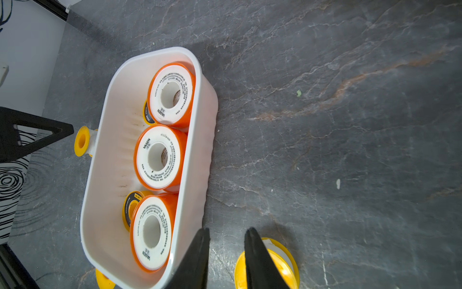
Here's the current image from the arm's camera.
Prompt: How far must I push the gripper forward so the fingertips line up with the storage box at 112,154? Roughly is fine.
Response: I'd say 15 cm.

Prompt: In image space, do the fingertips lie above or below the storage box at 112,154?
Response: The fingertips appear below the storage box at 112,154 in the image.

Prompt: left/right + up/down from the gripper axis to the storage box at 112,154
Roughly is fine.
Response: It's 17 cm left and 3 cm down in the gripper's frame.

